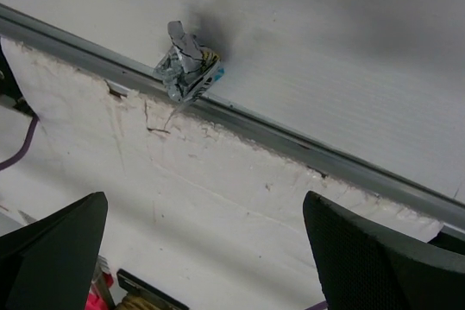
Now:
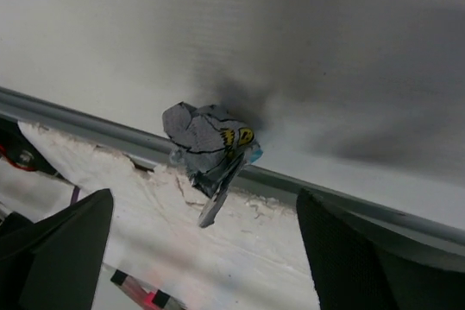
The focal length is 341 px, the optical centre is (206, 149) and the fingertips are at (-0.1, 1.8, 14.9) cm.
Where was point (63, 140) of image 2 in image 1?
[45, 60]
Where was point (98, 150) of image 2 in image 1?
[79, 72]
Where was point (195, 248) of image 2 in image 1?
[138, 184]
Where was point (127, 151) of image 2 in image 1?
[105, 77]
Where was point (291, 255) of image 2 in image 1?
[224, 179]
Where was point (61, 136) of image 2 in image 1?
[44, 57]
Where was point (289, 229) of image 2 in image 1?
[228, 151]
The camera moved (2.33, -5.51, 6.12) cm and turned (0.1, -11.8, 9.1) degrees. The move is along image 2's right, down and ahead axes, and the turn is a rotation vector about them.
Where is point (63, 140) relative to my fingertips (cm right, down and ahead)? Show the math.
Same point in image 1: (45, 60)
Lens distortion: small
Corrected for the turn = (45, 60) rotated by (-0.1, 11.8, -9.1) degrees = (113, 86)
Disparity in y = 86 - 140 = -54 px
Pixels from centre = 86 - 149 = -63 px
Depth = (focal length * move down - pixels from centre * move ahead) / disparity = (341 * (-5.51) - (-63) * 6.12) / (-54) = (-1878.91 - (-385.56)) / (-54) = -1493.35 / (-54) = 27.7 cm
Right of the camera = (x - centre x) * depth / focal length = (63 - 206) * 27.7 / 341 = -11.6 cm
Down from the camera = (y - centre y) * depth / focal length = (140 - 149) * 27.7 / 341 = -0.7 cm
Offset = (right, down, depth) - fingertips = (-11.6, -0.7, 27.7) - (-0.1, 1.8, 14.9) = (-11.5, -2.5, 12.8) cm
Between the fingers? no
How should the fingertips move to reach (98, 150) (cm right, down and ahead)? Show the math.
Same point in image 1: (79, 72)
Lens distortion: small
Corrected for the turn = (79, 72) rotated by (-0.1, 11.8, -9.1) degrees = (144, 91)
Disparity in y = 91 - 150 = -59 px
Pixels from centre = 91 - 149 = -58 px
Depth = (focal length * move down - pixels from centre * move ahead) / disparity = (341 * (-5.51) - (-58) * 6.12) / (-59) = (-1878.91 - (-354.96)) / (-59) = -1523.95 / (-59) = 25.8 cm
Right of the camera = (x - centre x) * depth / focal length = (98 - 206) * 25.8 / 341 = -8.2 cm
Down from the camera = (y - centre y) * depth / focal length = (150 - 149) * 25.8 / 341 = 0.1 cm
Offset = (right, down, depth) - fingertips = (-8.2, 0.1, 25.8) - (-0.1, 1.8, 14.9) = (-8.1, -1.7, 10.9) cm
Between the fingers? no
